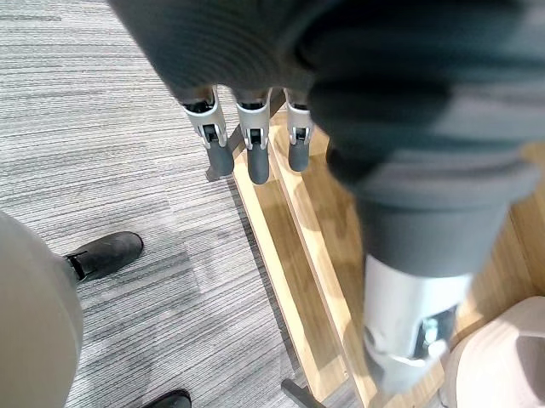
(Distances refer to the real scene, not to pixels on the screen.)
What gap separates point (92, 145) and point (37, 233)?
0.591 ft

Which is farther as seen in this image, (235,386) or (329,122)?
(235,386)

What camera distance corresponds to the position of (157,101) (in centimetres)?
55.5

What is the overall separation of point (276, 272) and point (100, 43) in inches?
23.18

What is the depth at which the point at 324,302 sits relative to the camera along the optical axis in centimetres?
37.4

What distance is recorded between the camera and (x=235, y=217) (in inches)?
23.25

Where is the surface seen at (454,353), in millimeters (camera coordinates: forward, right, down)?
(224, 151, 123)

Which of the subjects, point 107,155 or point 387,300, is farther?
point 107,155

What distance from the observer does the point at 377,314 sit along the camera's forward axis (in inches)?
3.18

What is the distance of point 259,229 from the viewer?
0.509m

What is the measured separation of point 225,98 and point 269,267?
419mm

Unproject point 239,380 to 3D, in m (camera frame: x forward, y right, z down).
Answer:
(0.539, -0.085, 0.354)

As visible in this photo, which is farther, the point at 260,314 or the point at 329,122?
the point at 260,314

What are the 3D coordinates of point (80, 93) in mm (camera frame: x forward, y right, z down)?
(498, -387, -229)

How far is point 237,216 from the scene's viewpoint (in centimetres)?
59.2

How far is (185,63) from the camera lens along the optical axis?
0.204ft

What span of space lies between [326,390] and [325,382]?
16mm

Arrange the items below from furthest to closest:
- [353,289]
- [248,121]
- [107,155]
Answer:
[107,155] > [353,289] > [248,121]

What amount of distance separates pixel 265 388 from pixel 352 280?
1.214 ft

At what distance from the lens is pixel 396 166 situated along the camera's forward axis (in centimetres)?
6.0

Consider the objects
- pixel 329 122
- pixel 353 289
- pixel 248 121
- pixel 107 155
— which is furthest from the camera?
pixel 107 155

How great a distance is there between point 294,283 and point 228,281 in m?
0.146

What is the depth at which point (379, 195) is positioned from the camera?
0.064m
